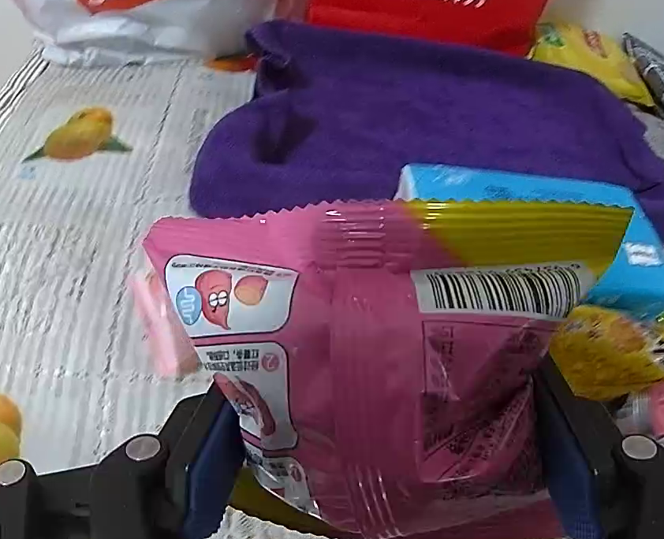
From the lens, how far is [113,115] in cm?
34.1

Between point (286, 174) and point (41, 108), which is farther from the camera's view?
point (41, 108)

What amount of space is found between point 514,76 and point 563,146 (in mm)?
95

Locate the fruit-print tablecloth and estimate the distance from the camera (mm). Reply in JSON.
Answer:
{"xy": [28, 280], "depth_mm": 243}

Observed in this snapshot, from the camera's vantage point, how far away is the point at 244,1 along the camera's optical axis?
368 millimetres

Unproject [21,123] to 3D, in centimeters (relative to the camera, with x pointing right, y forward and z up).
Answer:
(-25.8, 32.5, 11.1)

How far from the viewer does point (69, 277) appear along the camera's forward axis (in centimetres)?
24.8

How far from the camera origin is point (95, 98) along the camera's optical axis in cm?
35.3

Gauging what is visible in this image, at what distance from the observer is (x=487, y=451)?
0.08 meters

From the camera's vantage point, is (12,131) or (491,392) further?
(12,131)

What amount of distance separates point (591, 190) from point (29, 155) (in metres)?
0.39

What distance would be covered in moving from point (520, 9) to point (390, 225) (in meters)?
0.41

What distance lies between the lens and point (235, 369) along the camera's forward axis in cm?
8.4

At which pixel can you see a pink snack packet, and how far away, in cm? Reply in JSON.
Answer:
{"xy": [367, 351], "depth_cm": 7.8}

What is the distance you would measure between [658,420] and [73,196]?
0.36 metres

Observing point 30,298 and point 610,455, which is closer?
point 610,455

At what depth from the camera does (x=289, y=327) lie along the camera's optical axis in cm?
8.2

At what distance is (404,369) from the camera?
0.254 feet

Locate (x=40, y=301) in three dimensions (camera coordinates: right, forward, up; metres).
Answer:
(-0.163, 0.236, -0.021)
